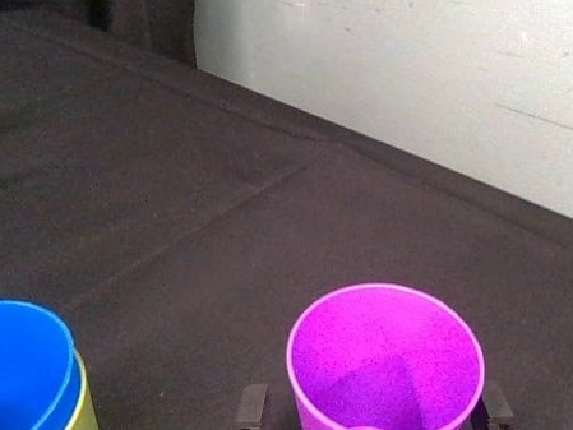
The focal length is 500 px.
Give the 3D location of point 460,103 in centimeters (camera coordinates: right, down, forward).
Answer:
(23.1, -14.8, 65.5)

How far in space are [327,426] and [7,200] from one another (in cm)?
32.5

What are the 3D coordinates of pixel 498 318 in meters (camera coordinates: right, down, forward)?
(0.121, 0.059, 0.274)

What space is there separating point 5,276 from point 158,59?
36.5 centimetres

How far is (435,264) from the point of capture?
1.022 feet

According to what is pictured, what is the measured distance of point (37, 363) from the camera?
17.5 centimetres

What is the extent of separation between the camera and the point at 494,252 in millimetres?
320

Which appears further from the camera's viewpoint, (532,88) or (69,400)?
(532,88)

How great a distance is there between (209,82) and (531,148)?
0.396 metres

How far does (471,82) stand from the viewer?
2.069 feet

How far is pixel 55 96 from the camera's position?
523 millimetres

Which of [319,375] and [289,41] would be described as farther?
[289,41]

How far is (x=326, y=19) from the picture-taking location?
760mm

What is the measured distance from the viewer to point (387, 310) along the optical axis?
18.6cm

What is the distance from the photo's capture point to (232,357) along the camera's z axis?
0.259 m

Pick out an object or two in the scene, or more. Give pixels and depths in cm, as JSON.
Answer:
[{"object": "purple cup", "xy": [386, 391], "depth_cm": 20.7}]

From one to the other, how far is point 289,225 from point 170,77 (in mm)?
294

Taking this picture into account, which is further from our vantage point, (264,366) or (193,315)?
(193,315)
